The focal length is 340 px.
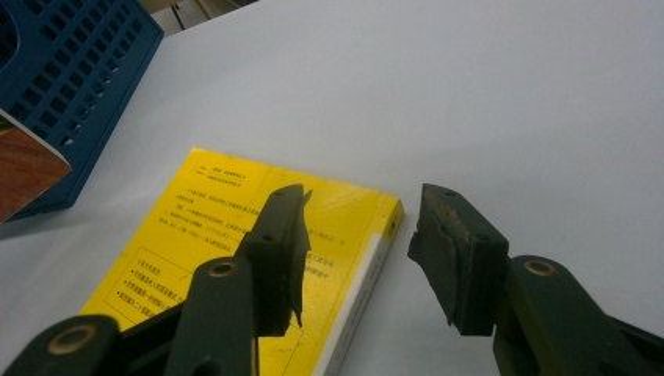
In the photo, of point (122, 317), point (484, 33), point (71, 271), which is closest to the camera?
point (122, 317)

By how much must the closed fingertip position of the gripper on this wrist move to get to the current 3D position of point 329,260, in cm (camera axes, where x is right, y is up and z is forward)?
(-1.0, -2.6, 3.9)

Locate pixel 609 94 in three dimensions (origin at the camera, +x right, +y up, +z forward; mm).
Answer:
(135, 45, 163)

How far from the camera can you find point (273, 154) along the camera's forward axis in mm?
228

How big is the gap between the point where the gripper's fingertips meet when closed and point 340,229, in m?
0.048

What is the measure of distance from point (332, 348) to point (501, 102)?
15.2 centimetres

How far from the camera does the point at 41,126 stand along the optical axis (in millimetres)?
277

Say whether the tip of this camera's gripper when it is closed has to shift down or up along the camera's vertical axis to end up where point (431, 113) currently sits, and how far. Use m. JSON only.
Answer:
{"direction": "up", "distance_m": 0.050}

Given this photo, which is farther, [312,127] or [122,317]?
[312,127]

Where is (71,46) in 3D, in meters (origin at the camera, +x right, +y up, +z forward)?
(-0.241, 0.131, 0.313)

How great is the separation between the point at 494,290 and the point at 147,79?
1.338 feet

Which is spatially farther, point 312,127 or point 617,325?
point 312,127

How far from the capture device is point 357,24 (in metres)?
0.278

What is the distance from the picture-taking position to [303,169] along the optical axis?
0.210 m

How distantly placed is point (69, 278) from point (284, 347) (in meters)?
0.191

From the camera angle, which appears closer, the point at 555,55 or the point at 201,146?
the point at 555,55

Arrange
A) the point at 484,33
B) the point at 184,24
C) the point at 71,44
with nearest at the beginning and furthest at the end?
the point at 484,33
the point at 71,44
the point at 184,24

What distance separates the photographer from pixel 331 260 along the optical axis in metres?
0.152

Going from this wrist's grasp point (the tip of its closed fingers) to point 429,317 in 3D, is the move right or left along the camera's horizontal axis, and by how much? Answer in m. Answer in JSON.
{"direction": "right", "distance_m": 0.032}

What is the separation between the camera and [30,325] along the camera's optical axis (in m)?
0.225

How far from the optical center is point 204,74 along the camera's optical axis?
32.7cm

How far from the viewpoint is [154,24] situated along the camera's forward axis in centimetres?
41.6

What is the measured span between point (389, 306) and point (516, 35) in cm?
18.0

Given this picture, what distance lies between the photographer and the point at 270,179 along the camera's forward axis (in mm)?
189

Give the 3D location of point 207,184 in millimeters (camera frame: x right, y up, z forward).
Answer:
(-74, 2, 204)

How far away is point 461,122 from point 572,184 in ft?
0.202

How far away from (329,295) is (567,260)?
0.095 metres
